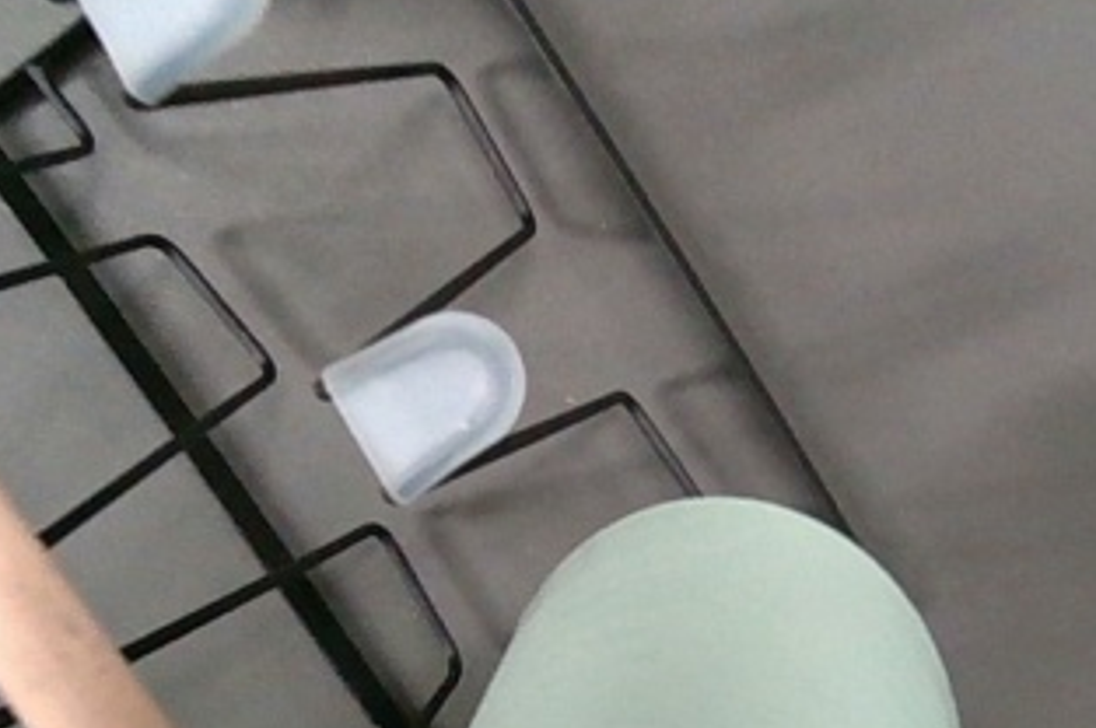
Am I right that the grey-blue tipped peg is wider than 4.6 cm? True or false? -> False
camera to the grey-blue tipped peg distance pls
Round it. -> 19 cm
